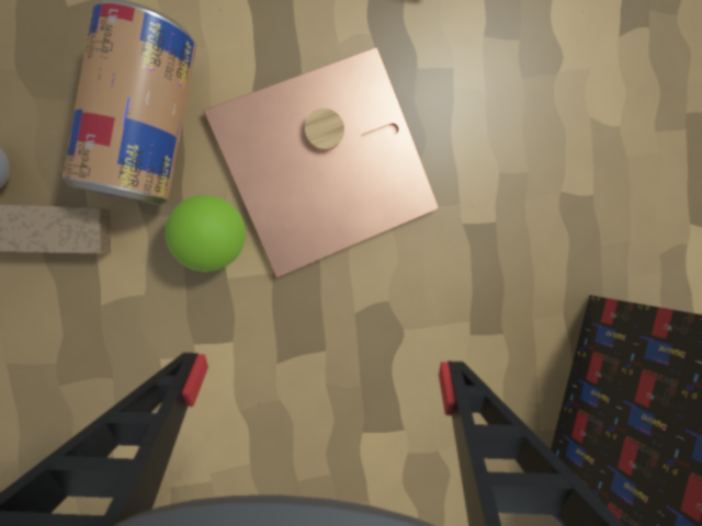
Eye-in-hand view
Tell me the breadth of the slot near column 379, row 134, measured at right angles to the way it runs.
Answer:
About 1.1 centimeters.
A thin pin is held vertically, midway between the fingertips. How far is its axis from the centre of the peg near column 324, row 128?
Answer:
About 12.8 centimeters.
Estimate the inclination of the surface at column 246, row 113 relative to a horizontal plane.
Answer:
About 0°.
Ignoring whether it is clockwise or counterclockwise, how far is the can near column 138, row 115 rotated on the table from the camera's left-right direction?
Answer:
About 79°.
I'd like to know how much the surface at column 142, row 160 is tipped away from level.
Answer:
About 38°.
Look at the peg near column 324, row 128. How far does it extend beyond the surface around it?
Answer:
About 0.8 centimeters.
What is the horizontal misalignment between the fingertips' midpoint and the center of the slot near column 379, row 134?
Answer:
About 14.3 centimeters.
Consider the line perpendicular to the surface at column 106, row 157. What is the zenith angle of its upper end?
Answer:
About 3°.
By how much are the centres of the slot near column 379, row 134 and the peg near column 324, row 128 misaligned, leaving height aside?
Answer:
About 4.6 centimeters.
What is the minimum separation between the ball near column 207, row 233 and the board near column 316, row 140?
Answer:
About 1.0 centimeters.
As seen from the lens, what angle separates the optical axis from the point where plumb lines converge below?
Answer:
About 10°.
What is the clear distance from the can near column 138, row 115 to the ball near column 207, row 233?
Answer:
About 0.7 centimeters.
